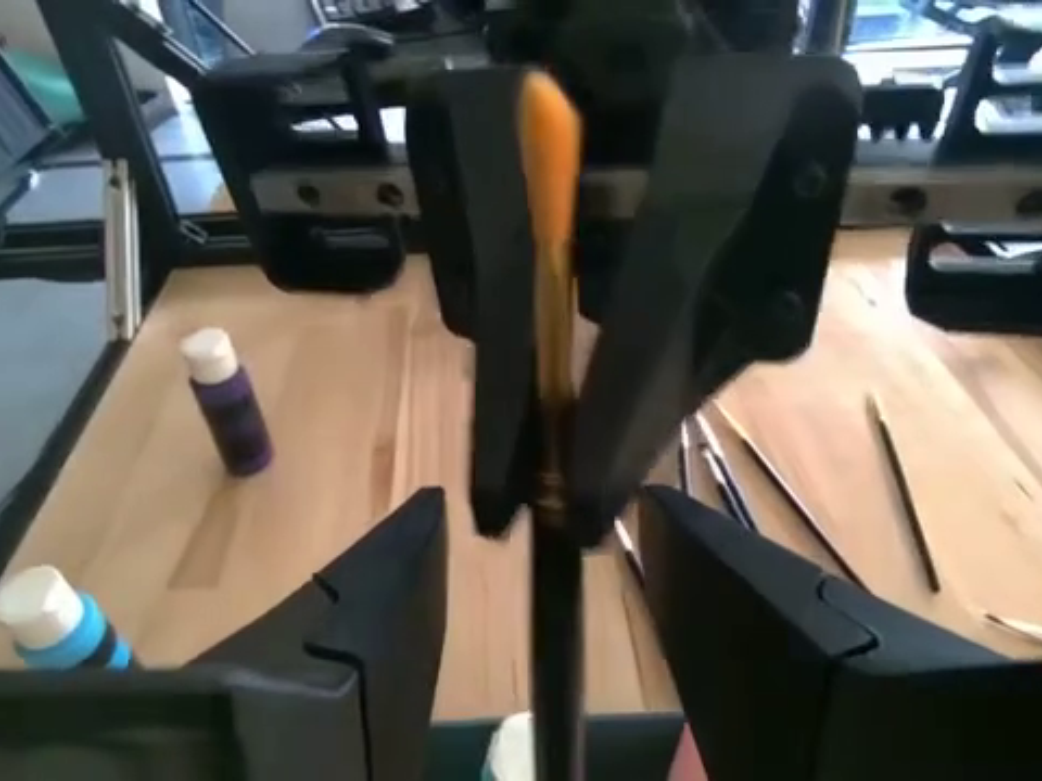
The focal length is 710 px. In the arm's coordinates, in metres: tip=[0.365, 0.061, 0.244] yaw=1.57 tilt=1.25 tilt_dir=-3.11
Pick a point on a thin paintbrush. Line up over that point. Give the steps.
Thin paintbrush: at (545, 372)
Where the gripper would land: (558, 510)
Gap right in the picture ≈ -0.001 m
Gap up in the picture ≈ 0.004 m
Picture right, in the arm's axes = (cos(yaw), sin(yaw)) = (cos(1.57), sin(1.57)) = (0.001, 1.000)
Picture up, in the arm's axes = (-sin(yaw), cos(yaw)) = (-1.000, 0.001)
Move = gap right · picture right + gap up · picture up = -0.001 · (0.001, 1.000) + 0.004 · (-1.000, 0.001) = (-0.004, -0.001) m
Goal = tip + move = (0.365, 0.061) + (-0.004, -0.001) = (0.361, 0.060) m
Length of the move = √((-0.004)² + (-0.001)²) = 0.004 m
Lined up already (within 0.02 m)? 0.004 < 0.02, so yes
